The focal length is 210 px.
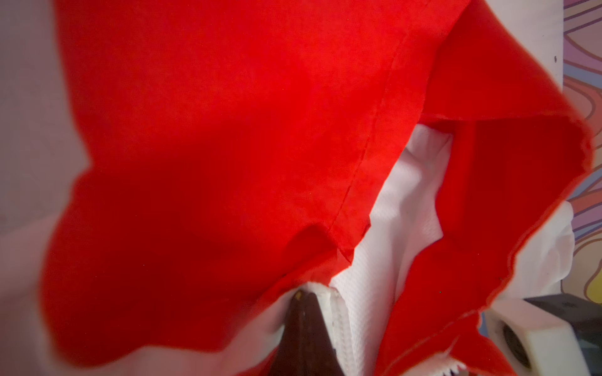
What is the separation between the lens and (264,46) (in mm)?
67

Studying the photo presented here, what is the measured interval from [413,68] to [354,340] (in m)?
0.127

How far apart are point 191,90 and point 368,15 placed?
6.7 centimetres

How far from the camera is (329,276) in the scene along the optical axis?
102 mm

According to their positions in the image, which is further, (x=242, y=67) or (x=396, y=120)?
(x=396, y=120)

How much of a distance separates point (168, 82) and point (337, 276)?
104mm

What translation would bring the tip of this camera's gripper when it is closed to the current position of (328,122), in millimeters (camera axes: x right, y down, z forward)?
(11, -74, -11)

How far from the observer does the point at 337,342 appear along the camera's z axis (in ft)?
0.340

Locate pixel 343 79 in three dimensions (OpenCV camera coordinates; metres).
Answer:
(0.016, -0.038, 0.081)

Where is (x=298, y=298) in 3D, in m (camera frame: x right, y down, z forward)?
(-0.001, 0.044, 0.087)

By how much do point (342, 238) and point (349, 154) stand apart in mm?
39

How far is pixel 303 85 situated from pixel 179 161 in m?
0.050

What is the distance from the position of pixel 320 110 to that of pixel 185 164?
52 millimetres

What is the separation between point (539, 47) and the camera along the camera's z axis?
0.276 metres

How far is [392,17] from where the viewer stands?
8.1 centimetres

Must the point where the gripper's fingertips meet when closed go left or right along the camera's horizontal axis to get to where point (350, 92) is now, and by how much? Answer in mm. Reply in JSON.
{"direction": "right", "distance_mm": 20}

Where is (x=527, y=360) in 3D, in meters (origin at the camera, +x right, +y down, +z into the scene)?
(0.116, 0.084, 0.108)

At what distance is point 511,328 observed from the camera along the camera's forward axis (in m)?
0.112

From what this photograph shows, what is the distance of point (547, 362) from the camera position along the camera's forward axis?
10.0cm

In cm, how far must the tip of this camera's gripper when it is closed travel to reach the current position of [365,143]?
7.2

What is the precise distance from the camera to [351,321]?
0.111 m

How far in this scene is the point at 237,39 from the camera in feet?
0.209
